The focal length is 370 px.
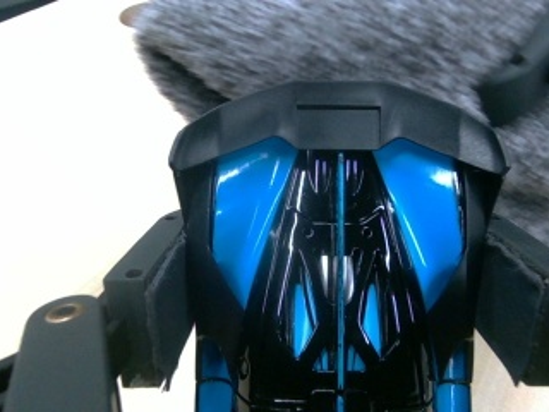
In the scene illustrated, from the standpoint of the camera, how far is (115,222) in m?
0.218

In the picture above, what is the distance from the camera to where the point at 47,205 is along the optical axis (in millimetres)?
224

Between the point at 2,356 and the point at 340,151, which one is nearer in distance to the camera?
the point at 340,151

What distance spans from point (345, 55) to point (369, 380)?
80 mm

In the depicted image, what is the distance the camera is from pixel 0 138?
25.5cm

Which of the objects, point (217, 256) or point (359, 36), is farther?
point (359, 36)

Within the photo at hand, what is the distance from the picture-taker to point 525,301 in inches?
2.45

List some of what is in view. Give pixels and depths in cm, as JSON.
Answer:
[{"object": "blue toy car", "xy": [338, 249], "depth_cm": 7.5}]

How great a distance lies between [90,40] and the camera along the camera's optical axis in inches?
12.91

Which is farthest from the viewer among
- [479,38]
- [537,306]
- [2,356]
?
[2,356]

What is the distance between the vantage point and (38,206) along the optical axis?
0.732 feet

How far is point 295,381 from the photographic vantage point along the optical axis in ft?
0.242

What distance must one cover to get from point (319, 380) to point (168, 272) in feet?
0.120

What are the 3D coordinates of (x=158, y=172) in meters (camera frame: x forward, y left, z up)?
(0.240, 0.073, 0.021)

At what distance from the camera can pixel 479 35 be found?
89mm

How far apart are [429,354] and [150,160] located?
0.705ft

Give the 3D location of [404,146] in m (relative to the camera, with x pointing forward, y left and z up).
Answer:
(0.076, -0.027, 0.012)

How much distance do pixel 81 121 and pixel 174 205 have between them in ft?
0.344
